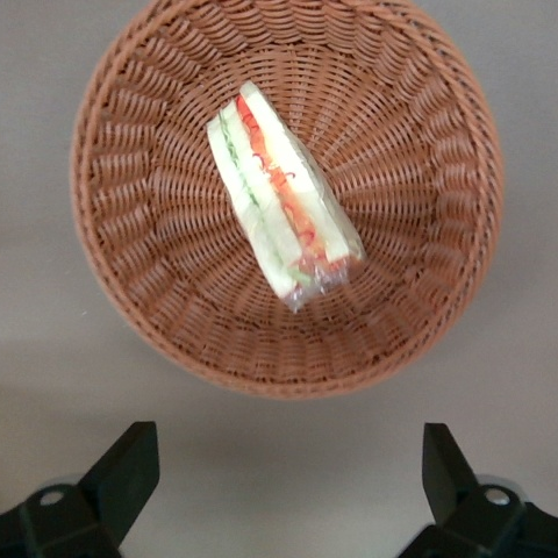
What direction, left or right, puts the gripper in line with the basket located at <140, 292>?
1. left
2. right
1
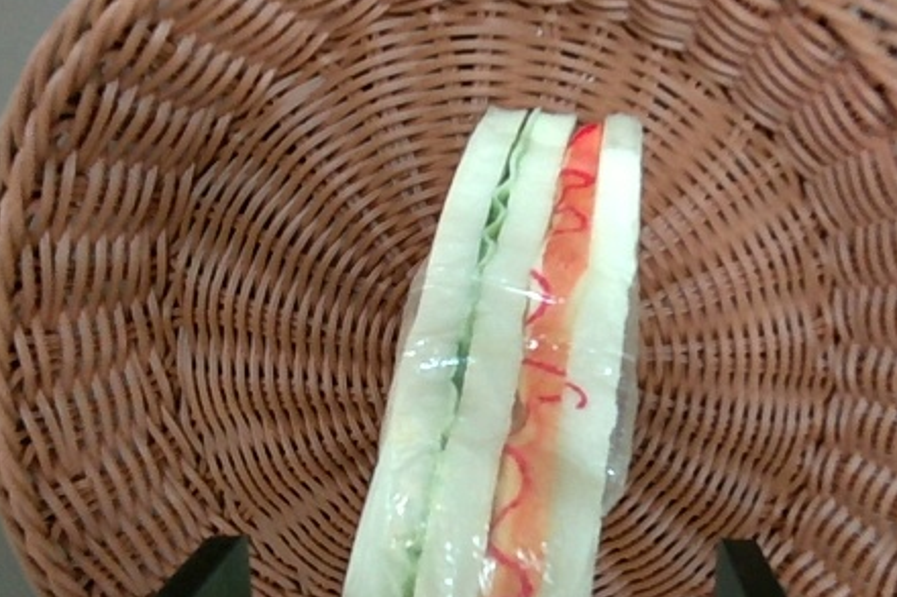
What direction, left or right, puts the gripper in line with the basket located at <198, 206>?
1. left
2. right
1
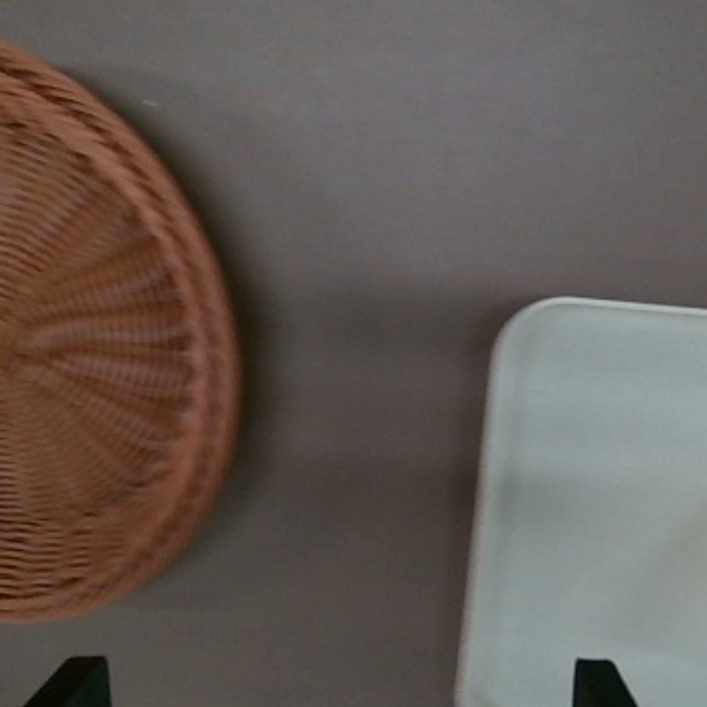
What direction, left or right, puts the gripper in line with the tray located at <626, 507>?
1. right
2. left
1
